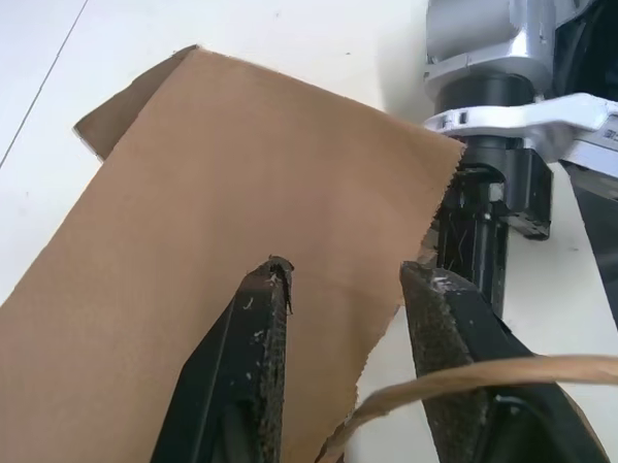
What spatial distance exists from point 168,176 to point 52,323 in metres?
0.06

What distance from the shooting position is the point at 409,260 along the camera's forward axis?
0.409 ft

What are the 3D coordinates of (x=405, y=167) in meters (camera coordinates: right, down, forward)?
(0.032, -0.021, 0.134)

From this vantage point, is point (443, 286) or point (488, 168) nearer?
point (443, 286)

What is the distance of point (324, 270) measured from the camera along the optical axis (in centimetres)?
12.0

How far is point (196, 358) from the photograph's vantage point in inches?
2.63

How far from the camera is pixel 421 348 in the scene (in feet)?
0.28

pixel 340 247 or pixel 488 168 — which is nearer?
pixel 340 247

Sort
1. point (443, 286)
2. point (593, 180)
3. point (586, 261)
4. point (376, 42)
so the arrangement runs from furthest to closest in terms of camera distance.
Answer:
point (376, 42) → point (586, 261) → point (593, 180) → point (443, 286)

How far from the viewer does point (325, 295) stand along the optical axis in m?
0.12

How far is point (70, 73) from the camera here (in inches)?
13.30

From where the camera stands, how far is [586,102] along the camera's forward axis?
0.485ft

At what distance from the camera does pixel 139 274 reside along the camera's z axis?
123 mm

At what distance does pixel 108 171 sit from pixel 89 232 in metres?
0.02

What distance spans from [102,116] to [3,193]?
18.2 centimetres

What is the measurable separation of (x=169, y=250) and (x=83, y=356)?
0.125 feet

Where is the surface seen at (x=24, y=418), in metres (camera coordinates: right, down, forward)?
(-0.074, 0.049, 0.105)

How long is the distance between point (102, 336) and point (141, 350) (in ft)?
0.04

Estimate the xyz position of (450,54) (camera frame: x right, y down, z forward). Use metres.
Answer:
(0.068, -0.086, 0.197)

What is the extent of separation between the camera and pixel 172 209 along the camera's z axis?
0.431 ft

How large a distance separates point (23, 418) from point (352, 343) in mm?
88

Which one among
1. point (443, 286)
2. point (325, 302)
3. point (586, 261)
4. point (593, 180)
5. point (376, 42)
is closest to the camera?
point (443, 286)
